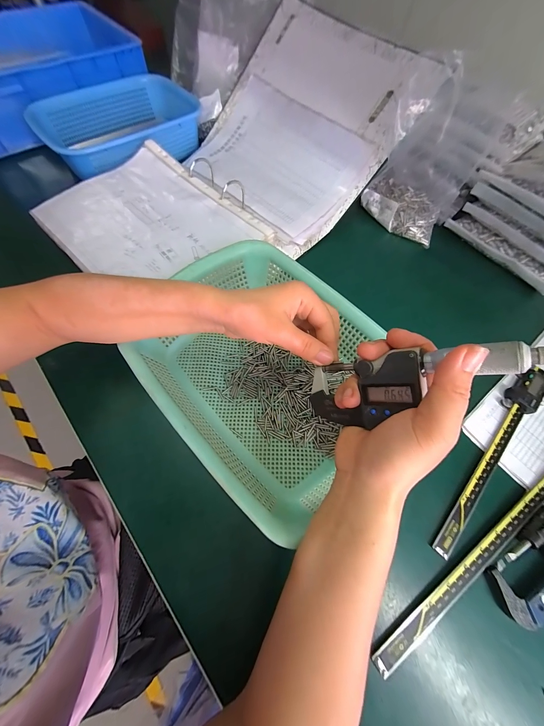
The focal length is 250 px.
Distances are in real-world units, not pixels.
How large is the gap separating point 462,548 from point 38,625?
0.36 metres

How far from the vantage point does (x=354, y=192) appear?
1.397 feet

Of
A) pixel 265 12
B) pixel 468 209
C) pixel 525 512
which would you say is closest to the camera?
pixel 525 512

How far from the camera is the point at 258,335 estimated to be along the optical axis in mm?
202

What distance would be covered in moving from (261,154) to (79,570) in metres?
0.64

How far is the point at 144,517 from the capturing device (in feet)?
0.84

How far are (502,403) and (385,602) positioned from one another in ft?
0.88

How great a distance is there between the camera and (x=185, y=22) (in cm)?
50.6

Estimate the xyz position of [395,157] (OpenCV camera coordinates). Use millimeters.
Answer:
(205, -341, 410)

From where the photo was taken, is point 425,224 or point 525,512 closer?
point 525,512

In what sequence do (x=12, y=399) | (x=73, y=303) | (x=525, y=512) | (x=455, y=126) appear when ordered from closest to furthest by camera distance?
(x=73, y=303)
(x=525, y=512)
(x=455, y=126)
(x=12, y=399)

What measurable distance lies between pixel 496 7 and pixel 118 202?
189.5cm

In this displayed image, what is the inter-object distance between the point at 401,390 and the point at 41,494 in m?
0.31

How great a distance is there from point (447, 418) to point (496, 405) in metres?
0.27

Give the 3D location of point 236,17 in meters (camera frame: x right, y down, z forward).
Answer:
(-0.066, -0.642, 0.459)

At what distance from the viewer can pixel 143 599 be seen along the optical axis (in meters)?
0.30

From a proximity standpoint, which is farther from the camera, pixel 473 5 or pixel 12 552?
pixel 473 5

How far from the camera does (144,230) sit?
365 millimetres

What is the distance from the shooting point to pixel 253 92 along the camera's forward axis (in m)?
0.47

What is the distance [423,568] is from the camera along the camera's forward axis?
0.806 feet

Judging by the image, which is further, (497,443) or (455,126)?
(455,126)

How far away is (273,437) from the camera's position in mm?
294

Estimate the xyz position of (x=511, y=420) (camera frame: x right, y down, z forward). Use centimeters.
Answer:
(29.6, 7.1, 30.5)
